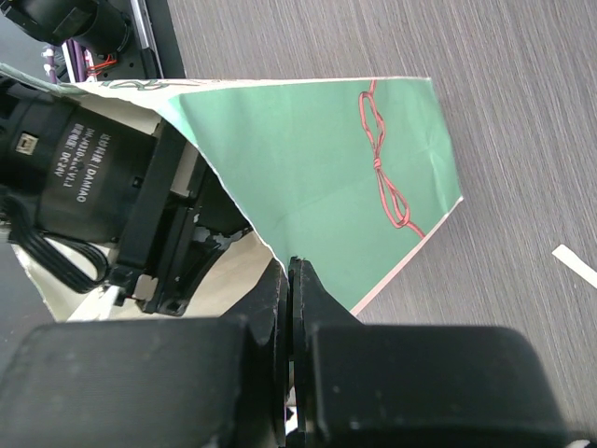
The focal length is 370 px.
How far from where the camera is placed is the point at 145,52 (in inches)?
18.64

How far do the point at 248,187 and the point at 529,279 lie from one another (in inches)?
15.17

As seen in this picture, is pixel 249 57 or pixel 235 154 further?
pixel 249 57

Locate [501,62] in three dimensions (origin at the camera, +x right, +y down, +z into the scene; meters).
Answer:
(0.222, -0.178, 0.398)

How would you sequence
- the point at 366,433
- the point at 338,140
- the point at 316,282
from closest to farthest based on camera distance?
the point at 366,433
the point at 316,282
the point at 338,140

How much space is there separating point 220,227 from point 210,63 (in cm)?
36.4

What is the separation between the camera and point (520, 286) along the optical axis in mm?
401

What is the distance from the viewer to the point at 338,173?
0.186m

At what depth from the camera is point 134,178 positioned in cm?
15.3

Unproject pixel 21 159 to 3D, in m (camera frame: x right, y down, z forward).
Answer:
(-0.105, -0.024, 0.136)

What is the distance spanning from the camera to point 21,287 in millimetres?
527

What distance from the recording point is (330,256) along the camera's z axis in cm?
16.8

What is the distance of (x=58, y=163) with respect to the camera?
141mm

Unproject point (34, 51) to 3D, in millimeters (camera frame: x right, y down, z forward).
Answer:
(-380, -245, 516)

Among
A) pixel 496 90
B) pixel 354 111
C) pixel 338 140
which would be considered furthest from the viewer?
pixel 496 90

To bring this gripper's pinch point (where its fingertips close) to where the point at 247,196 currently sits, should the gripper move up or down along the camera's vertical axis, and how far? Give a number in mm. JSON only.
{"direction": "up", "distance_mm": 28}

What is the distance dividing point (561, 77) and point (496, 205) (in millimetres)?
150

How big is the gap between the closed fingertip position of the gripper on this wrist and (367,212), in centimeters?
6.9

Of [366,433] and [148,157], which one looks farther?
[148,157]

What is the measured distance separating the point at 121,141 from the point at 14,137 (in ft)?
0.119

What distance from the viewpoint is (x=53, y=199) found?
0.467 feet

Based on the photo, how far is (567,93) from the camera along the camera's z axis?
386 mm

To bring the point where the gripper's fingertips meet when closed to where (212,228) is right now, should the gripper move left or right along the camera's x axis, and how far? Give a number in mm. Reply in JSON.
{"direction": "left", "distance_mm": 38}

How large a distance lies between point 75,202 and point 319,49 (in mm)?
372

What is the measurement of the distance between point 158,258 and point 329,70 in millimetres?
356

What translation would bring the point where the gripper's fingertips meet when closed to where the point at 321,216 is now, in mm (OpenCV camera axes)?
(13, -21, 19)

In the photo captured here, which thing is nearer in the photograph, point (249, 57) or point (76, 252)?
point (76, 252)
